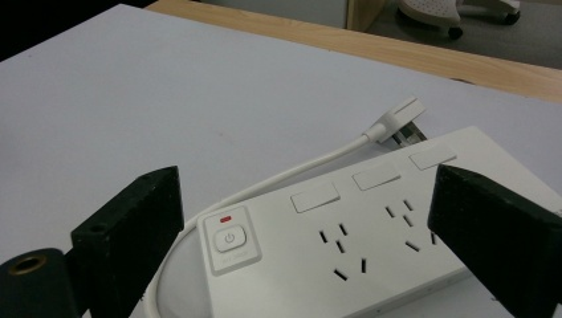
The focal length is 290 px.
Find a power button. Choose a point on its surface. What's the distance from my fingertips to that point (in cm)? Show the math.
Where the fingertips would meet: at (303, 175), depth: about 11.2 cm
Power button: at (228, 236), depth: about 17.1 cm
Ahead = object depth - fingertip depth = 17.1 - 11.2 = 5.9 cm
Right of the fingertips: about -4.0 cm
Down from the fingertips: about 4.0 cm
Distance = sqrt(ahead^2 + right^2 + down^2) = sqrt(5.9^2 + (-4.0)^2 + 4.0^2) = 8.2 cm
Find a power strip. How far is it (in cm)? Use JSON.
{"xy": [325, 249], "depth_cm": 16.2}
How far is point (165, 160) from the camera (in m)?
0.251
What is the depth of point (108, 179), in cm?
24.3
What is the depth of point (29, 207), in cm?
23.0
